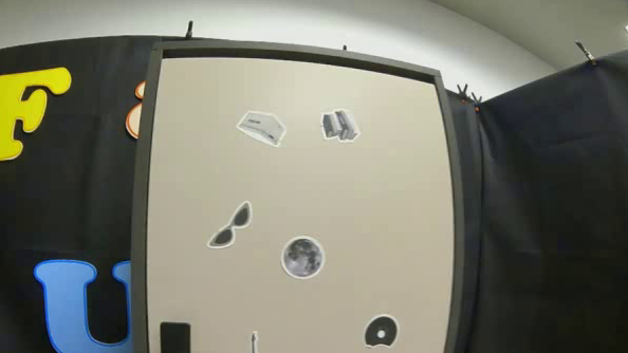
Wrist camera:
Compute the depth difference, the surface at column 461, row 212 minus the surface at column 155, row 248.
9.7 cm more distance.

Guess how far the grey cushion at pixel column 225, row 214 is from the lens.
There isn't a grey cushion in this view.

